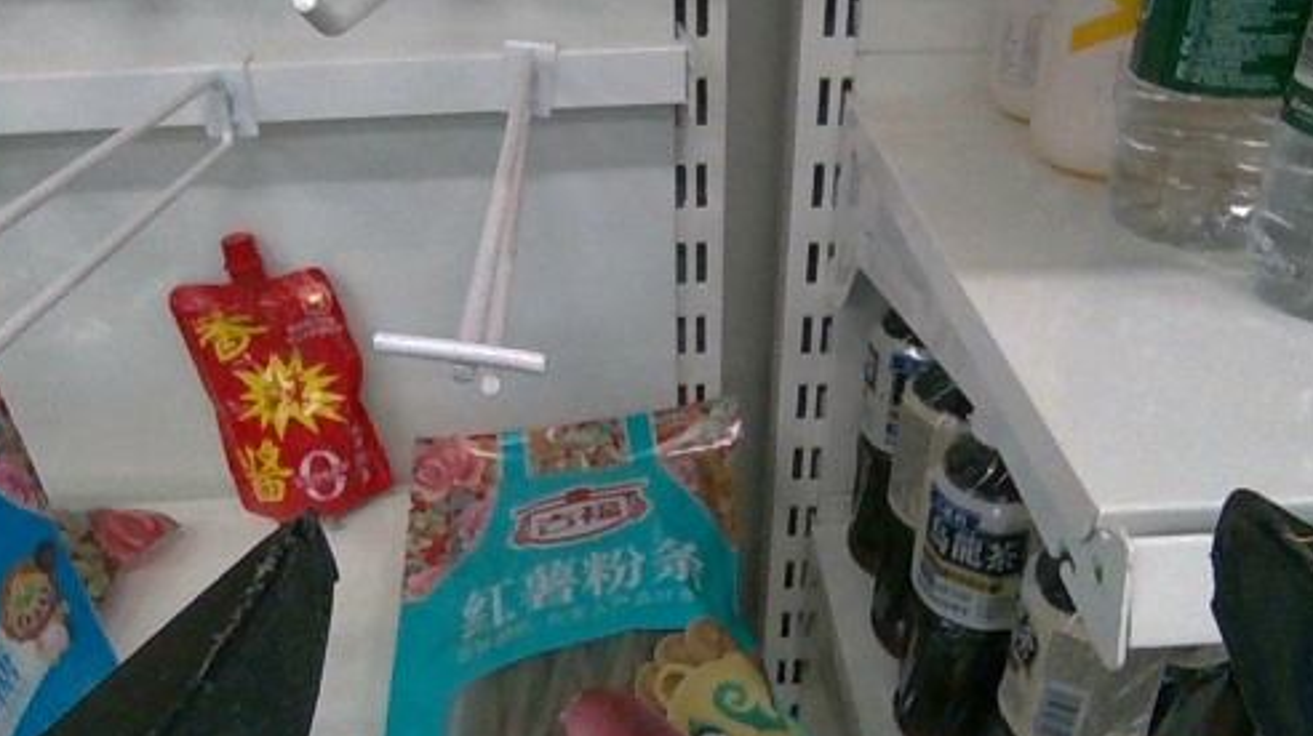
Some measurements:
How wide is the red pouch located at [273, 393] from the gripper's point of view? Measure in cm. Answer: Somewhere near 8.8 centimeters.
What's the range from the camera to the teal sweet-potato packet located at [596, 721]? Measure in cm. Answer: It's roughly 44.6 centimeters from the lens.
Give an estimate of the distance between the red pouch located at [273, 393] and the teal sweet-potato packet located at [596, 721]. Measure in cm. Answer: About 28.1 centimeters apart.
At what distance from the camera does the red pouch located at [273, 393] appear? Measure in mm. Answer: I'd say 604 millimeters.
